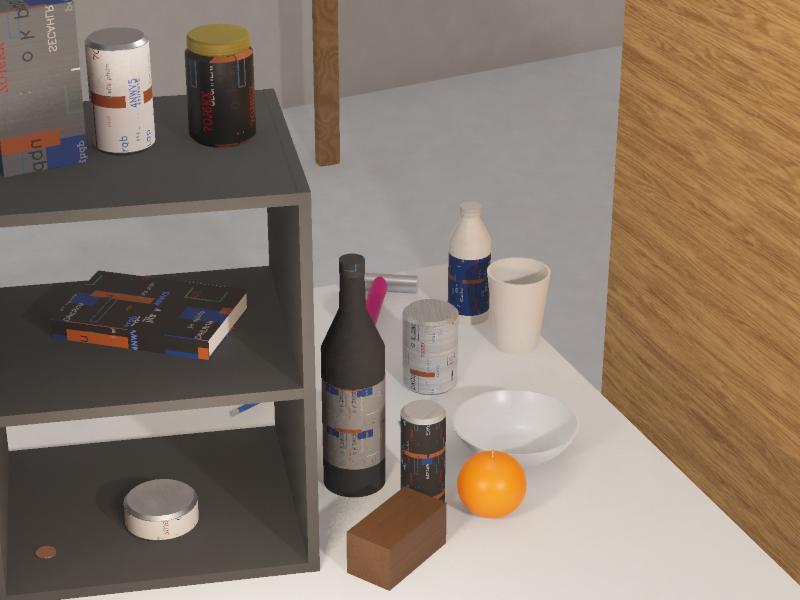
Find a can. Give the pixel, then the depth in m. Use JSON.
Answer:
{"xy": [161, 510], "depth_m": 2.016}

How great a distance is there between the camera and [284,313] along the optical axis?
6.607 ft

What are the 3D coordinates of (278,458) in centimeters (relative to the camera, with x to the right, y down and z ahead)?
(-15.0, 19.6, 218.0)

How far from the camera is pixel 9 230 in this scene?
4255 mm

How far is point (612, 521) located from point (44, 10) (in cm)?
87.9

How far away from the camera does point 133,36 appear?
1.835 m

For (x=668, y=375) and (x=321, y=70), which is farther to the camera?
(x=321, y=70)

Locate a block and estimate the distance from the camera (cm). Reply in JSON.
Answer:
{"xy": [396, 538], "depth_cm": 195.4}

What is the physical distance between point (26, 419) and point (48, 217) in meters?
0.231

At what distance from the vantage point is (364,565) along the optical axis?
6.458 feet

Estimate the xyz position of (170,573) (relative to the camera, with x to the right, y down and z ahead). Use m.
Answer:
(-0.256, 0.305, 1.967)

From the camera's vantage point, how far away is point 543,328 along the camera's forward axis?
12.509 feet

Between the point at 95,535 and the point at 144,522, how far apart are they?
6.7 cm

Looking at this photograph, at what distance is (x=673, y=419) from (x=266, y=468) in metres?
0.819

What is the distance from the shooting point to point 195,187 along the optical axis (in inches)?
70.51

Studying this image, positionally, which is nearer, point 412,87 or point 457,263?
point 457,263

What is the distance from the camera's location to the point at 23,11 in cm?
174.8

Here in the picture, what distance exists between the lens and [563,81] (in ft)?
17.001

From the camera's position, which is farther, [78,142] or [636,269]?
[636,269]
